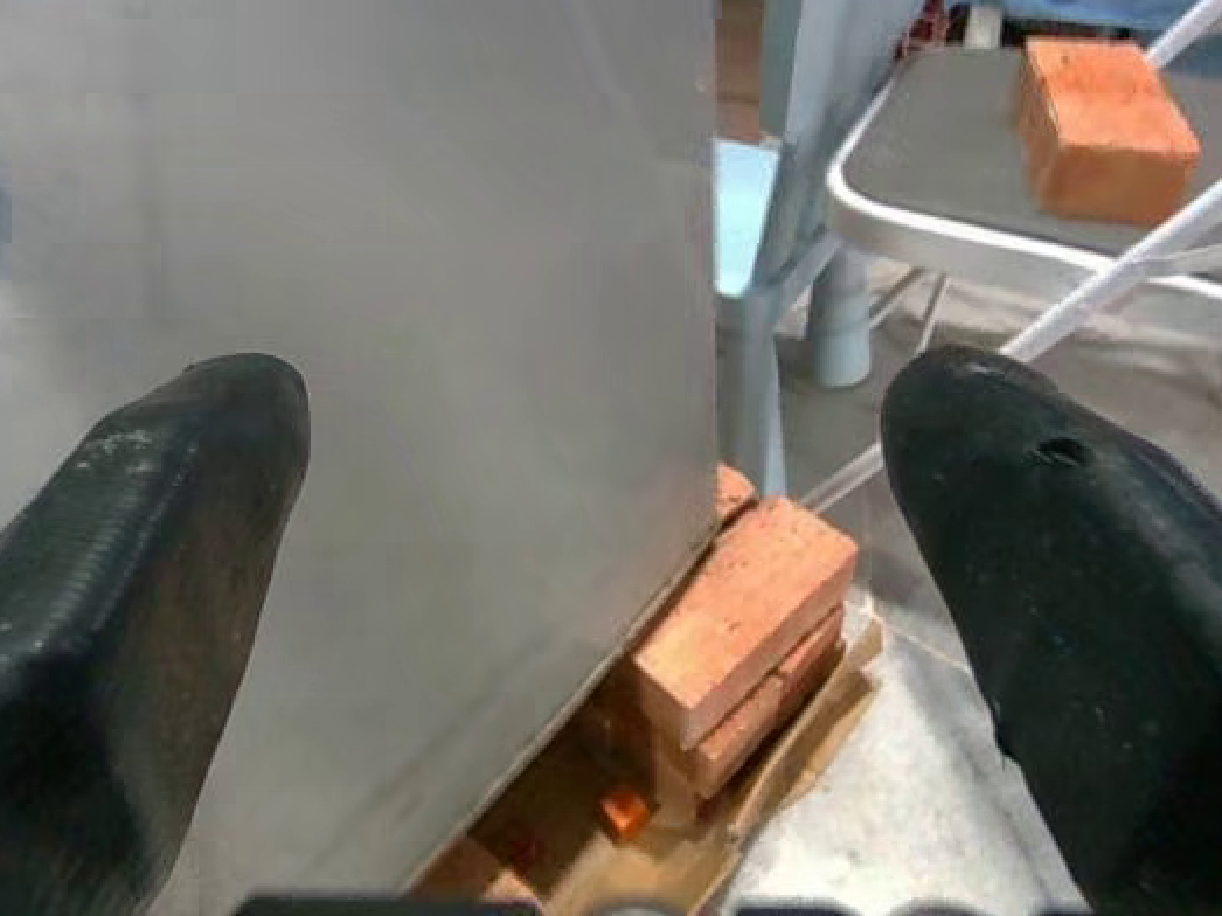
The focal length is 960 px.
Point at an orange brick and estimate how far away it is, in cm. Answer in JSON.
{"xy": [772, 578], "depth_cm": 76.6}
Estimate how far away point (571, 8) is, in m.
0.421
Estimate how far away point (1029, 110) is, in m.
0.816
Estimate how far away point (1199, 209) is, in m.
0.622
